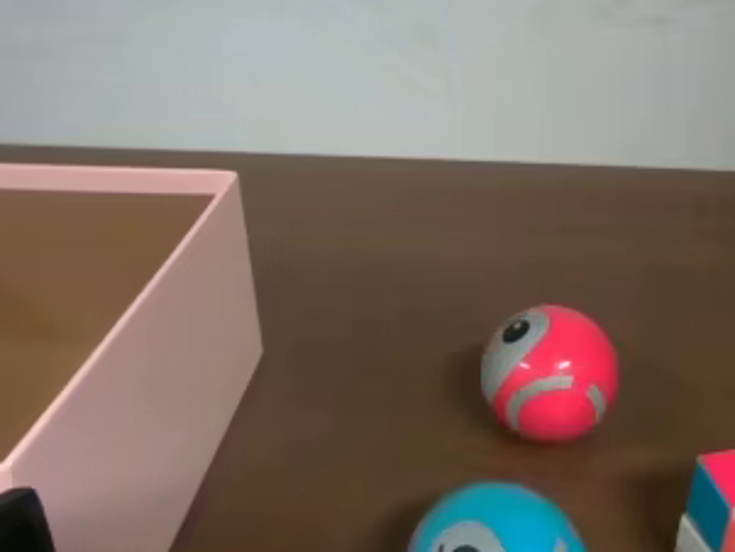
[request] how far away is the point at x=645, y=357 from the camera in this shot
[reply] Around 40.0cm
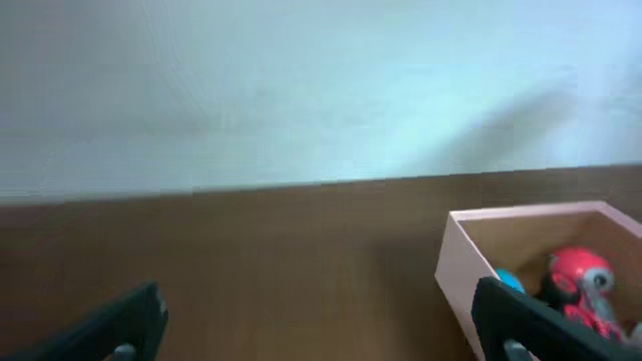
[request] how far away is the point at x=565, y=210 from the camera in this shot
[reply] Around 37.4cm
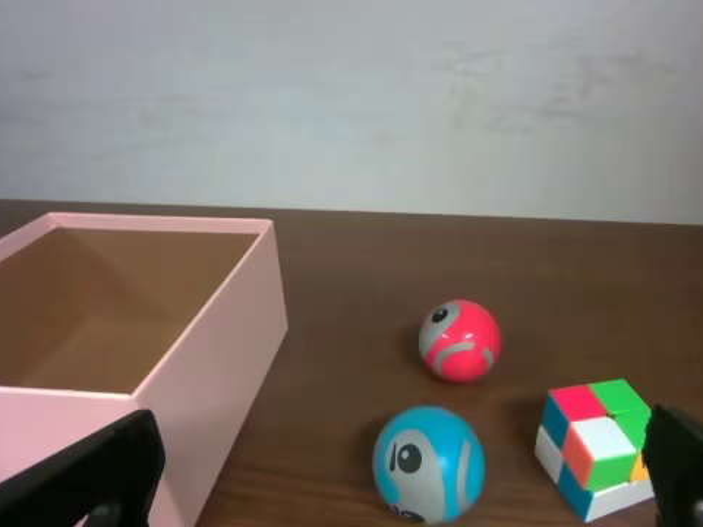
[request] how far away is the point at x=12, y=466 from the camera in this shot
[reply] Around 24.5cm
